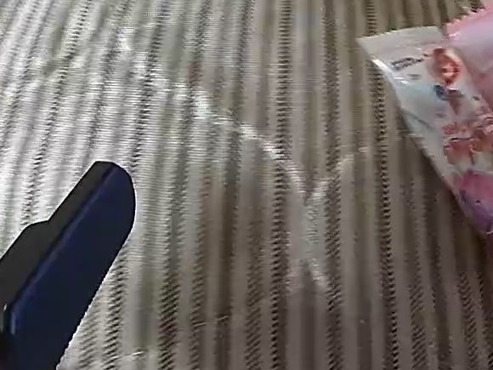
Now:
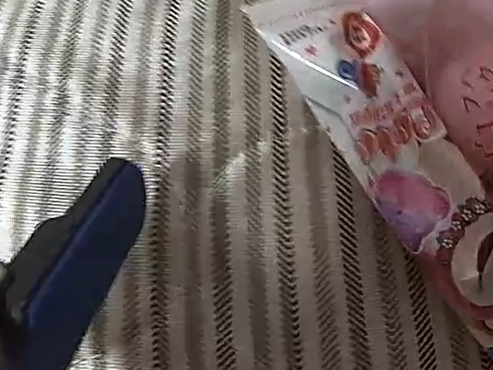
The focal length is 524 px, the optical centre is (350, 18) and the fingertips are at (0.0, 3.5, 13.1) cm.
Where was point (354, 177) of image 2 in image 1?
[438, 175]
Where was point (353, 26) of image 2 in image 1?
[440, 60]
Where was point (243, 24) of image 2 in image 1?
[349, 51]
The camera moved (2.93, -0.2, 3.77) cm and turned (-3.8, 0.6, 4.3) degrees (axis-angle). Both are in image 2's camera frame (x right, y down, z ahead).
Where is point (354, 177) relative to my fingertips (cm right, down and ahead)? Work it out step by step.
Same point in image 1: (438, 175)
Lens distortion: small
With the camera's turn undone = (438, 175) rotated by (3.8, -0.6, -4.3) degrees = (441, 131)
Shift in x = 441 − 354 = 87 px
Pixels from centre = 441 − 350 = 91 px
Depth = (focal length × move right − pixels from centre × move ahead) ÷ shift = (524 × 2.93 − 91 × 3.77) ÷ 87 = (1535.32 − 343.07) ÷ 87 = 1192.25 ÷ 87 = 13.7 cm
Right of the camera = (x − centre x) × depth ÷ focal length = (354 − 350) × 13.7 ÷ 524 = 0.1 cm
Down from the camera = (y − centre y) × depth ÷ focal length = (177 − 18) × 13.7 ÷ 524 = 4.2 cm
Offset = (right, down, depth) − fingertips = (0.1, 4.2, 13.7) − (0.0, 3.5, 13.1) = (0.1, 0.7, 0.6) cm
Between the fingers? maybe
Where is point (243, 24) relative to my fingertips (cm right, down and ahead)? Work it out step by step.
Same point in image 1: (349, 51)
Lens distortion: small
With the camera's turn undone = (349, 51) rotated by (3.8, -0.6, -4.3) degrees = (345, 16)
Shift in x = 345 − 243 = 102 px
Pixels from centre = 345 − 350 = -5 px
Depth = (focal length × move right − pixels from centre × move ahead) ÷ shift = (524 × 2.93 − (-5) × 3.77) ÷ 102 = (1535.32 − (-18.85)) ÷ 102 = 1554.17 ÷ 102 = 15.2 cm
Right of the camera = (x − centre x) × depth ÷ focal length = (243 − 350) × 15.2 ÷ 524 = -3.1 cm
Down from the camera = (y − centre y) × depth ÷ focal length = (24 − 18) × 15.2 ÷ 524 = 0.2 cm
Offset = (right, down, depth) − fingertips = (-3.1, 0.2, 15.2) − (0.0, 3.5, 13.1) = (-3.1, -3.3, 2.1) cm
Between the fingers? no
